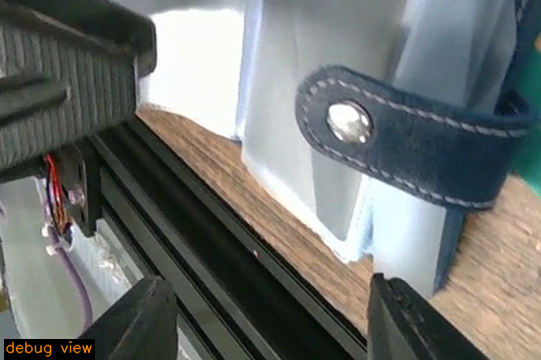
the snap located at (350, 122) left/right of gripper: Right.
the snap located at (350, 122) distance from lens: 11 centimetres.
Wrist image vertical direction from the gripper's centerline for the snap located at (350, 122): Up.
